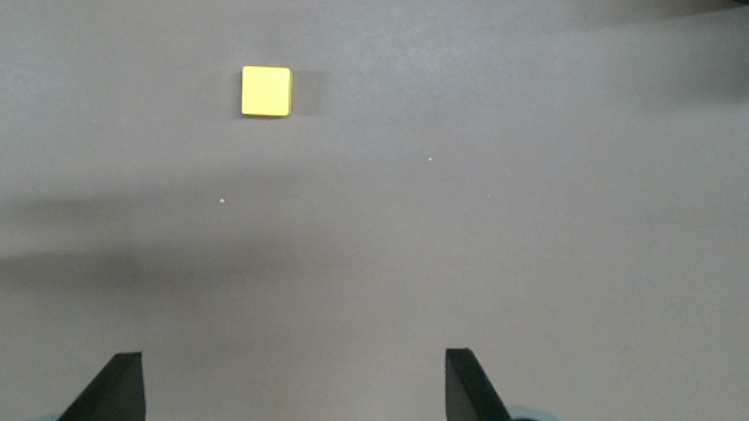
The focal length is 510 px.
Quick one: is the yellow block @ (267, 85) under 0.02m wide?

No

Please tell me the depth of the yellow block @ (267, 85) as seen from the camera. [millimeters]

527mm

